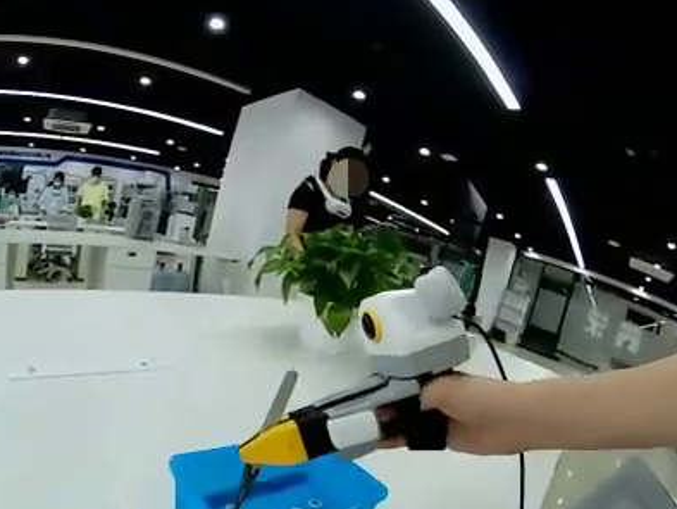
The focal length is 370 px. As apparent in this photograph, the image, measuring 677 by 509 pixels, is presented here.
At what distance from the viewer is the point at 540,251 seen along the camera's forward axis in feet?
16.990

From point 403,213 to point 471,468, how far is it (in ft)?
16.362

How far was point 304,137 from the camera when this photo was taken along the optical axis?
10.946ft

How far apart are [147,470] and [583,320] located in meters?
6.136

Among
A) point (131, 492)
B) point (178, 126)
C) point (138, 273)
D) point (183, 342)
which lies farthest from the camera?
point (178, 126)

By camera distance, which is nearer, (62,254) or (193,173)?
(62,254)

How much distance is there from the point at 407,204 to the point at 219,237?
2.816 metres

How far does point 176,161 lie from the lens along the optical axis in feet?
17.665

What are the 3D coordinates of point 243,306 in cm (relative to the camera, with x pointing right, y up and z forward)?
(-30.8, -16.3, 114.8)

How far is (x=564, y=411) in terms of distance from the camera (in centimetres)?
19.5

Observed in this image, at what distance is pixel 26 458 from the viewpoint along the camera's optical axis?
216 mm

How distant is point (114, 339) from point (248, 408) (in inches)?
13.07

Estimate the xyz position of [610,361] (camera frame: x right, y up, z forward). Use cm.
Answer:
(426.4, -130.5, 431.5)

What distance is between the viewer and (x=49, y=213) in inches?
162.52

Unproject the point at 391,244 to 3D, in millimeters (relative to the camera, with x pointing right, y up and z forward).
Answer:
(126, 27, 860)

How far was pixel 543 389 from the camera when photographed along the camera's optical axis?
21.2cm

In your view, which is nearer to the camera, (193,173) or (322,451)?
(322,451)

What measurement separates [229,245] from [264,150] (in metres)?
0.989

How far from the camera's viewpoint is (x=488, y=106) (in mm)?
2973

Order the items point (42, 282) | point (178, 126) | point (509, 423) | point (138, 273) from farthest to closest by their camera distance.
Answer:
point (178, 126) > point (42, 282) > point (138, 273) > point (509, 423)

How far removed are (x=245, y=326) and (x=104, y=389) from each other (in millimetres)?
506

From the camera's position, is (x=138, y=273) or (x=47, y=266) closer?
(x=138, y=273)

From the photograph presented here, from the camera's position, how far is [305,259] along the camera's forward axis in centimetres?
83.4
